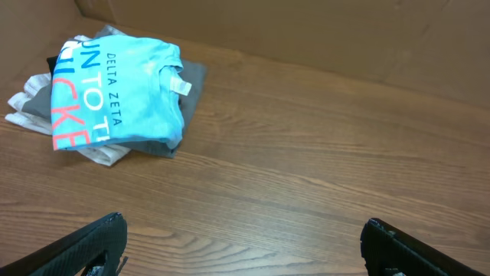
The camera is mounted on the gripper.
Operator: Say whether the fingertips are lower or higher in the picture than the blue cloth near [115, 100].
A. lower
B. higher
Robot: A
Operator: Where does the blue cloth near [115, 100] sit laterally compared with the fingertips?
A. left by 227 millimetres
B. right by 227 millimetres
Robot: A
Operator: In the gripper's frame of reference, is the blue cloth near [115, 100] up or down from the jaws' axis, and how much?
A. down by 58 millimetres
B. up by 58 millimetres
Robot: A
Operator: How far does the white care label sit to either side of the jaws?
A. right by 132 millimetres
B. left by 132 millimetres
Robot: B
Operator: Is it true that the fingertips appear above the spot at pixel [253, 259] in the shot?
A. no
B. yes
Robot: B
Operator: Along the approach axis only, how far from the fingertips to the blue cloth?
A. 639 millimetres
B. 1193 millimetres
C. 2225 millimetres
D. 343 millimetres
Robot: D
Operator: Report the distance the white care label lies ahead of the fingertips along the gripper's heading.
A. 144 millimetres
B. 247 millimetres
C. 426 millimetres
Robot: C
